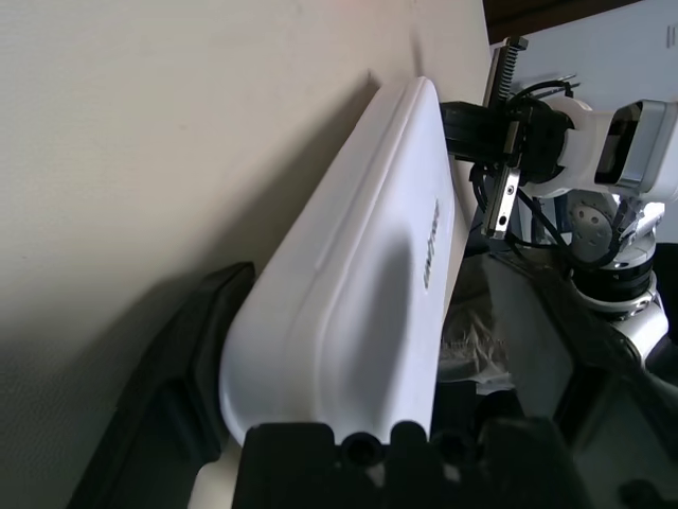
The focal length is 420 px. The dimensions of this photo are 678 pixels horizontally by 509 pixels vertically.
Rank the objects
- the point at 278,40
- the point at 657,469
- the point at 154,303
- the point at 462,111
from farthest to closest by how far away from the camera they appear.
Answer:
1. the point at 462,111
2. the point at 278,40
3. the point at 154,303
4. the point at 657,469

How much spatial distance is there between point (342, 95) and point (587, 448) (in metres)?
0.168

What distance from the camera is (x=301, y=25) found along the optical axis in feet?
0.532

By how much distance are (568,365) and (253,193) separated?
0.101 metres

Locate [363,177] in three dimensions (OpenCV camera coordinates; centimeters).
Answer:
(0.7, -2.5, 13.1)

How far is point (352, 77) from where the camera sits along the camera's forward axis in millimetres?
204

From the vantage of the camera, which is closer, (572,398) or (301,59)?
(572,398)

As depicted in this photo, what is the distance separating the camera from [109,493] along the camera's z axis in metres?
0.061

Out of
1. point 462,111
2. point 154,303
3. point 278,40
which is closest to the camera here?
point 154,303

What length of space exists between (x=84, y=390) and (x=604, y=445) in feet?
0.330

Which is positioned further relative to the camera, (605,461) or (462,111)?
(462,111)

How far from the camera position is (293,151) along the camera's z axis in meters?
0.158

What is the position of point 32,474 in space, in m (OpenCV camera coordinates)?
(-0.058, 0.040, 0.078)

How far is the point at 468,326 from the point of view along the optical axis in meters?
0.959

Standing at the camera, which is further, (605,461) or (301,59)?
(301,59)

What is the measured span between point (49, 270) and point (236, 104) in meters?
0.072

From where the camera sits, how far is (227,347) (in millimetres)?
87

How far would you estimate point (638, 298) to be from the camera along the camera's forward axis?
400 mm

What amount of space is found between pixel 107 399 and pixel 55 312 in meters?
0.023

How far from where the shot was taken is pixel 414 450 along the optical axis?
6.1 cm

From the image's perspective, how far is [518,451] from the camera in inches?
2.33

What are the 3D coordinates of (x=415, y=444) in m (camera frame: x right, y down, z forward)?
(0.011, 0.028, 0.062)

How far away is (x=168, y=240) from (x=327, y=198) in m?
0.046
